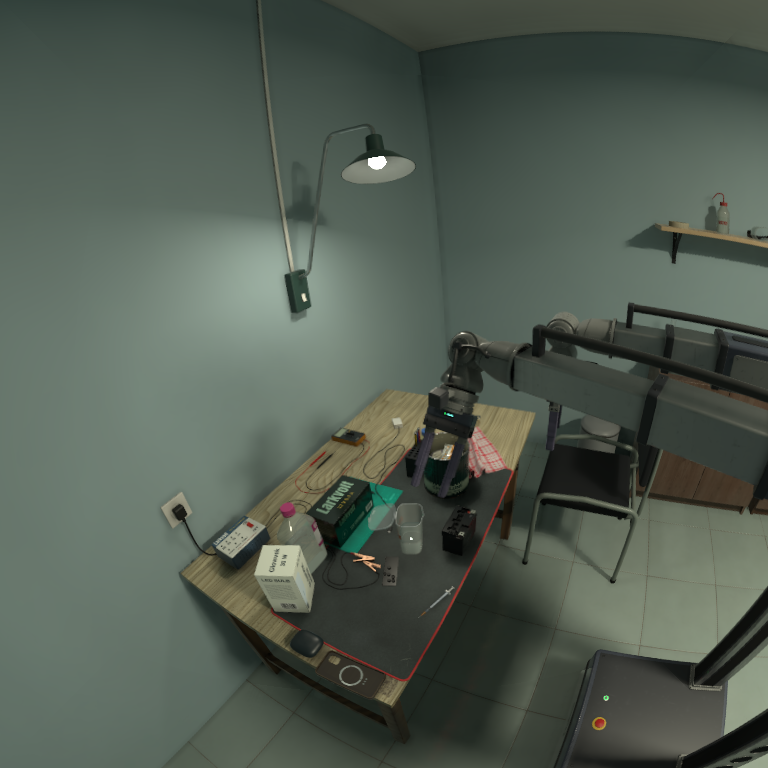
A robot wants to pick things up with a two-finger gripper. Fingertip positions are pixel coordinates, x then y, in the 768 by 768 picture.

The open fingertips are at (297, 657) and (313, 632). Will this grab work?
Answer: Yes

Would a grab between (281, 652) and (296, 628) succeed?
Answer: No

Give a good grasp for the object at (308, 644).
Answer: [[295, 657], [315, 631]]

